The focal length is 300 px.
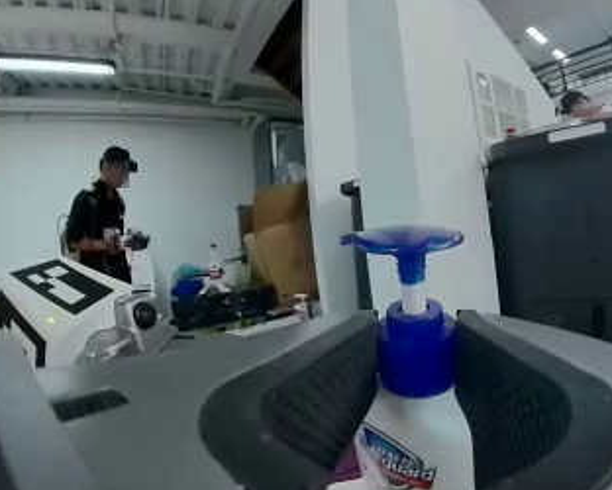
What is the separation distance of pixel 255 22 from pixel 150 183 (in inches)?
98.27

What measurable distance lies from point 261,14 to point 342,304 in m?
2.042

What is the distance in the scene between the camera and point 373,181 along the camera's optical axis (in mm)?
657

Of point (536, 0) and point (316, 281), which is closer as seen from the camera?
point (316, 281)

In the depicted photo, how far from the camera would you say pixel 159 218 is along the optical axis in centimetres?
380.2

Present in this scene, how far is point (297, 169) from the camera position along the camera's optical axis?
2381 mm

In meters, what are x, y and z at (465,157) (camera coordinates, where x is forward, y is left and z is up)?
(0.594, -0.362, 0.194)

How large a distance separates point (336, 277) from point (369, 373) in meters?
1.441

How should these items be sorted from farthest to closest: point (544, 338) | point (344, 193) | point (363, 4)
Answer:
1. point (344, 193)
2. point (363, 4)
3. point (544, 338)

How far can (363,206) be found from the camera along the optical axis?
711mm

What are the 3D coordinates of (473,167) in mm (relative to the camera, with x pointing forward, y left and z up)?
(606, -390, 173)

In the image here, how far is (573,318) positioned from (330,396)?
2.487 ft

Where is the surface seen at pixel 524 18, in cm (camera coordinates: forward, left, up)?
(332.2, -376.3, 408.6)

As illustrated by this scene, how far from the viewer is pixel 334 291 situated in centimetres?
154.4

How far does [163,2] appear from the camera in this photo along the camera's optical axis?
1.959 meters

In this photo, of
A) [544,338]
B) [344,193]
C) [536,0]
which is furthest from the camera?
[536,0]

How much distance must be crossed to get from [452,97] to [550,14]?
5676 millimetres

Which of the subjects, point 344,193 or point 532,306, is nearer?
point 532,306

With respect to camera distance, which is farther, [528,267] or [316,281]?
[316,281]

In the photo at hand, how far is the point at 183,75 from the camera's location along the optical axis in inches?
121.68

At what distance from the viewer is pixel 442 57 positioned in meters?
0.556

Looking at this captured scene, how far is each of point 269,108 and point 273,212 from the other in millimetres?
2423

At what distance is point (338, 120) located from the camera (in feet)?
4.973
